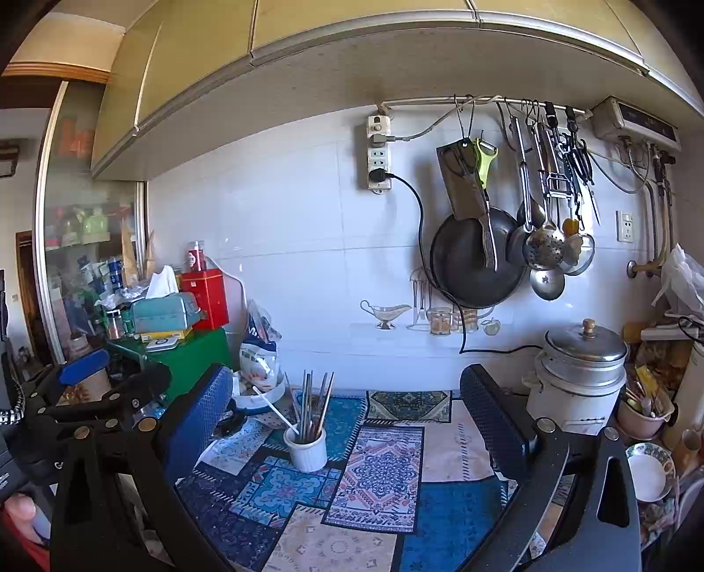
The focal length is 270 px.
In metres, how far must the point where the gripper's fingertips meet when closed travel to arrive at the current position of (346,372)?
0.685

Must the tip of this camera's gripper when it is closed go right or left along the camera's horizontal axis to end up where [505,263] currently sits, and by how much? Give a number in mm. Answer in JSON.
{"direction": "right", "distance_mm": 357}

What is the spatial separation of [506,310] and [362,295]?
1.269 feet

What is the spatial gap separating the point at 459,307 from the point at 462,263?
139 mm

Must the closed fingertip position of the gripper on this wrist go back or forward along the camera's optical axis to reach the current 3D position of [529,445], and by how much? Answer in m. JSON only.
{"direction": "back", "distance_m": 0.072}

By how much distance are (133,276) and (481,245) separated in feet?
3.599

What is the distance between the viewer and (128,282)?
74.8cm

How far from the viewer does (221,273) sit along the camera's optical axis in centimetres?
84.2

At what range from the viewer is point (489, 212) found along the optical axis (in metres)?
0.501

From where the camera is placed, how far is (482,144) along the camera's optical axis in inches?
18.78

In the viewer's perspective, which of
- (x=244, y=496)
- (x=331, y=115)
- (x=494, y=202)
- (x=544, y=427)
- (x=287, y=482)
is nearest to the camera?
(x=544, y=427)

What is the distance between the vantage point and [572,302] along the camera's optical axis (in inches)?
21.33

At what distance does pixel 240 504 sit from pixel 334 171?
2.725 ft

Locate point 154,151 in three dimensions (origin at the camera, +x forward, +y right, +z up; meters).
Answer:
(0.635, -0.613, 0.451)

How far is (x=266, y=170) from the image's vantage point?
728mm

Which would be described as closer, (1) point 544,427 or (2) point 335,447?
(1) point 544,427

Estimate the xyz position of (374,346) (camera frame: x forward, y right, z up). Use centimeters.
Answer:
(74.0, 8.5, -15.3)

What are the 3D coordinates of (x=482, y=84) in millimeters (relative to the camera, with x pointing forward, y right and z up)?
(416, 308, 460)

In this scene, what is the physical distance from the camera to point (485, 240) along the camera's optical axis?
1.636 ft

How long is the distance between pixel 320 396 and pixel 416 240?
1.445 feet

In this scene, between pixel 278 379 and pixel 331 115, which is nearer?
pixel 331 115

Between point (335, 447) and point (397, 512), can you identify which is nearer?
point (397, 512)

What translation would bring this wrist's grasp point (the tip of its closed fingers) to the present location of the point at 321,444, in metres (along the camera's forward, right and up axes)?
(0.394, -0.049, -0.297)

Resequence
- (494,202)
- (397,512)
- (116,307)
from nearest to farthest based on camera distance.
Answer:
(397,512) < (494,202) < (116,307)

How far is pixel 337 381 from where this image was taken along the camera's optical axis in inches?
31.42

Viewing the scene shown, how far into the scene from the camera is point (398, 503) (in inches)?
16.22

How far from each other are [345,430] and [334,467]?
0.457 feet
